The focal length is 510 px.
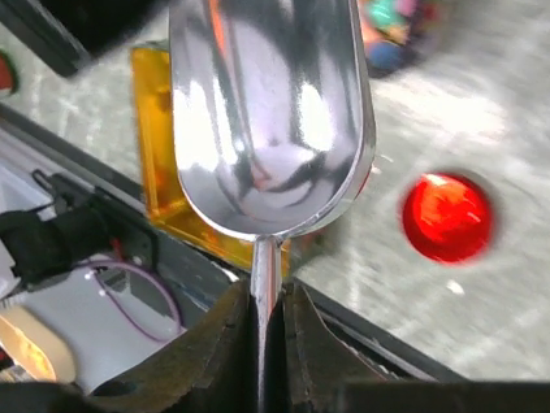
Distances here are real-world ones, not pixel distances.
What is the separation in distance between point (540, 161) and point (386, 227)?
12.2cm

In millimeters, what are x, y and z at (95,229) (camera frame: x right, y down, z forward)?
(-215, 28, 614)

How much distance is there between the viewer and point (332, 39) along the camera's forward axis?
13.3cm

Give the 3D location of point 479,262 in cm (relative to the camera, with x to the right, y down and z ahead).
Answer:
(14.3, 4.0, 35.4)

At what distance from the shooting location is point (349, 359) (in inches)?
3.49

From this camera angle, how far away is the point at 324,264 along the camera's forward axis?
17.50 inches

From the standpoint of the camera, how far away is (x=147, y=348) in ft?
2.282

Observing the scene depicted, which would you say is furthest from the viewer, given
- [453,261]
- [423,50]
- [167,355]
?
[453,261]

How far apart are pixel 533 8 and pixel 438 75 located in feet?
0.213

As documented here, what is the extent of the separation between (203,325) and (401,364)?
1.192 ft

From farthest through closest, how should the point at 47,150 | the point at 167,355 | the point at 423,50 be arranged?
the point at 47,150 > the point at 423,50 > the point at 167,355

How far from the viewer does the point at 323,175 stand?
13.6 centimetres

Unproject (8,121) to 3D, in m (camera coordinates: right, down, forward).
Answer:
(-0.373, -0.119, 0.725)

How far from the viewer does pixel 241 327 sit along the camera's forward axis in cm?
11.1

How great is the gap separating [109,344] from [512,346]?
0.598m

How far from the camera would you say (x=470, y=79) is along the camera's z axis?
12.49 inches

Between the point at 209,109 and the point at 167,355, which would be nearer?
the point at 167,355

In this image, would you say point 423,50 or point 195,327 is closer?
point 195,327

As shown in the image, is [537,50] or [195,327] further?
[537,50]

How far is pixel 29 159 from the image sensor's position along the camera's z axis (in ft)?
2.351

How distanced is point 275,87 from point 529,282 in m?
0.275

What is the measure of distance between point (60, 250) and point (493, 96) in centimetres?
47.3

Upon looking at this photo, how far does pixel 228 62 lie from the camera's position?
140 mm
